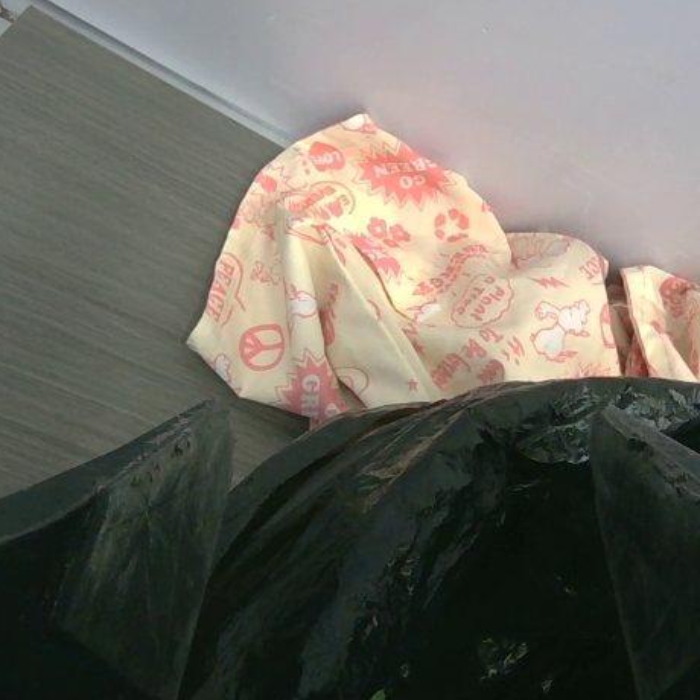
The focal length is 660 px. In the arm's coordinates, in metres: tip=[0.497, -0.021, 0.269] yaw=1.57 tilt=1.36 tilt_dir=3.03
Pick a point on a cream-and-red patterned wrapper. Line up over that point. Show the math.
Cream-and-red patterned wrapper: at (381, 303)
Where the gripper would land: (195, 558)
Offset right in the image: about 0.073 m
Offset up in the image: about 0.140 m
Image right, in the arm's axes = (cos(yaw), sin(yaw)) = (cos(1.57), sin(1.57)) = (0.001, 1.000)
Image up, in the arm's axes = (-sin(yaw), cos(yaw)) = (-1.000, 0.001)
Move = offset right * image right + offset up * image up = 0.073 * (0.001, 1.000) + 0.140 * (-1.000, 0.001) = (-0.140, 0.073) m
New position = tip + move = (0.497, -0.021) + (-0.140, 0.073) = (0.357, 0.052) m
Length of the move = sqrt((-0.140)^2 + 0.073^2) = 0.158 m
Lined up already (within 0.02 m)? 0.158 >= 0.02, so no
